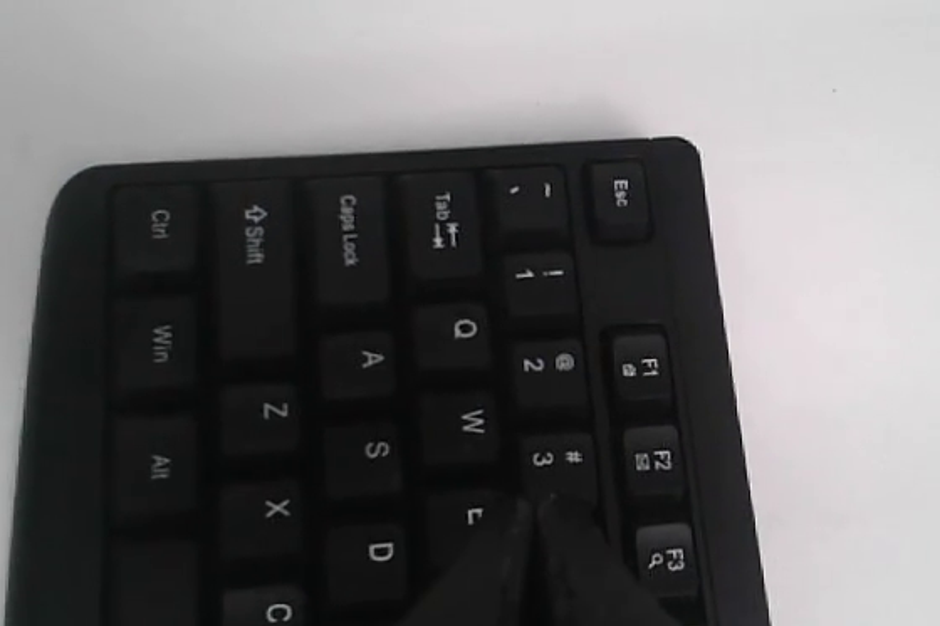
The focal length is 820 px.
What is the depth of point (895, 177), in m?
0.199
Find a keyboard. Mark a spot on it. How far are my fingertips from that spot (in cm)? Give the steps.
Where the fingertips would meet: pixel (533, 601), depth ~ 12.0 cm
Keyboard: pixel (188, 368), depth ~ 16.2 cm
Forward = object depth - fingertip depth = 16.2 - 12.0 = 4.2 cm
Right of the fingertips ~ -6.6 cm
Down from the fingertips ~ -3.4 cm
Distance = sqrt(forward**2 + right**2 + down**2) = sqrt(4.2**2 + (-6.6)**2 + (-3.4)**2) = 8.5 cm
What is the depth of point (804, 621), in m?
0.176
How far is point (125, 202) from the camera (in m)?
0.170
